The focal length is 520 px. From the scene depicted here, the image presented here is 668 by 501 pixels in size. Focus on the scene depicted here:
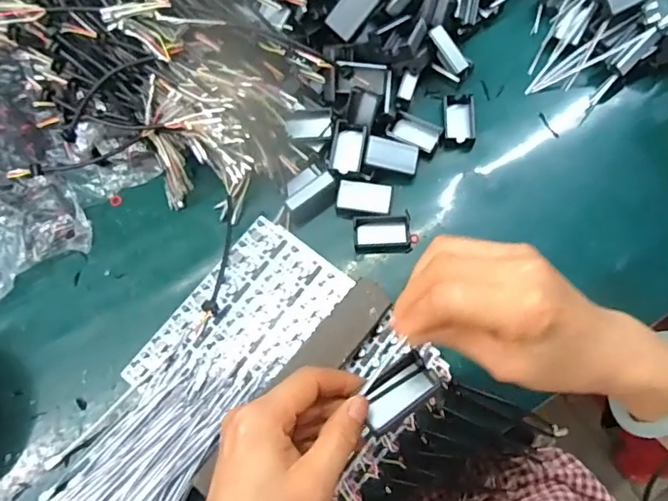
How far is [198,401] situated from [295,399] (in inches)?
6.02

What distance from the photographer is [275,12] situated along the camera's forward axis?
1.604 ft

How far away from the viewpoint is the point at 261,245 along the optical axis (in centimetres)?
47.4

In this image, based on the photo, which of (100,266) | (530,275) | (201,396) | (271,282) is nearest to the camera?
(530,275)

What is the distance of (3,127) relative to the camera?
510 mm

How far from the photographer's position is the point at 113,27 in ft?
1.49

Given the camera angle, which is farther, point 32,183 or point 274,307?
point 32,183

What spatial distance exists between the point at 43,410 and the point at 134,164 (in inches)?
9.43

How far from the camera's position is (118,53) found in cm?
46.7

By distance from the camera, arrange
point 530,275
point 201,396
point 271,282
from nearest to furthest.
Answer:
point 530,275, point 201,396, point 271,282

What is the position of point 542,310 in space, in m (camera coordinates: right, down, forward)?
(0.102, 0.029, 0.247)

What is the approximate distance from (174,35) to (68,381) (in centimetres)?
31.9

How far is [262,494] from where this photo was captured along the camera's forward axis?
10.38 inches

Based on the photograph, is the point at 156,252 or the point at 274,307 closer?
the point at 274,307

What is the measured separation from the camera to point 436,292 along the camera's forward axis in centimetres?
26.9

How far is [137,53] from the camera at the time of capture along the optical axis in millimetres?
474

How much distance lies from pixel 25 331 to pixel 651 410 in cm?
51.5

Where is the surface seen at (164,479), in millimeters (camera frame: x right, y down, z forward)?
(-128, 176, 413)

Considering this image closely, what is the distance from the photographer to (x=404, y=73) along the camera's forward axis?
51.3 centimetres

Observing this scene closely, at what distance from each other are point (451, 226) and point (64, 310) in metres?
0.37

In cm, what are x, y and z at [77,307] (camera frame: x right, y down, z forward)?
(-23.6, 5.3, 50.4)

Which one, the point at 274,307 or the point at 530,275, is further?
the point at 274,307

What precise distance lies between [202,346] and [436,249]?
241 millimetres
